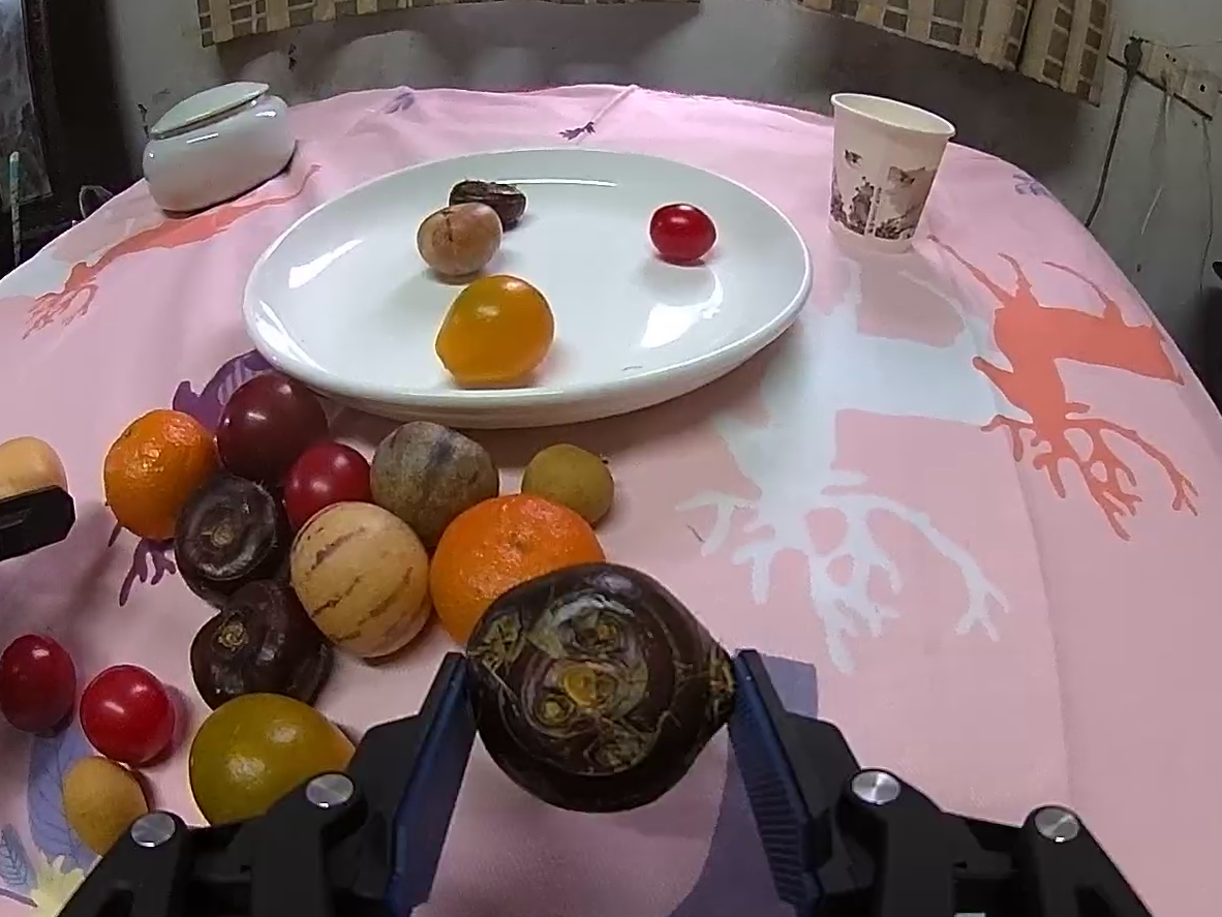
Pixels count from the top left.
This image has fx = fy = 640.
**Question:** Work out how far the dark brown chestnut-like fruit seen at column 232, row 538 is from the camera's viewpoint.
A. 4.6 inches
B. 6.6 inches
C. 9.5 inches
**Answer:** B

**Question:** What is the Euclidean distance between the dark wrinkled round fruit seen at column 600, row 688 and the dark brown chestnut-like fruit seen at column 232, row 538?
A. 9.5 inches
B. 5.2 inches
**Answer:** B

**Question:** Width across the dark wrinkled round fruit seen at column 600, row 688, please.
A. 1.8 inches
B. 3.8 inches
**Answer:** A

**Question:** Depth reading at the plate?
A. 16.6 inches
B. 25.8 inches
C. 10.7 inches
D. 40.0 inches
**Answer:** C

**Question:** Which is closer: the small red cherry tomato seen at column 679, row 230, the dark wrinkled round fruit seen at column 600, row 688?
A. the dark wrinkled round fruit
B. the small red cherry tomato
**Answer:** A

